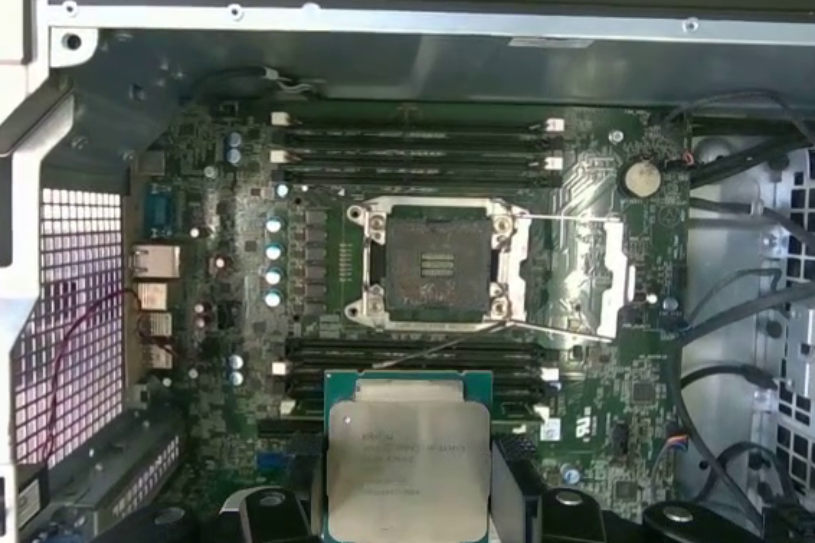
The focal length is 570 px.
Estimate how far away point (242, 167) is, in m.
0.324
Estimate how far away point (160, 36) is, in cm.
18.1
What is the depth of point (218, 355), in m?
0.328
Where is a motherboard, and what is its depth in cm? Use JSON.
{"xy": [498, 238], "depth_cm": 32.3}
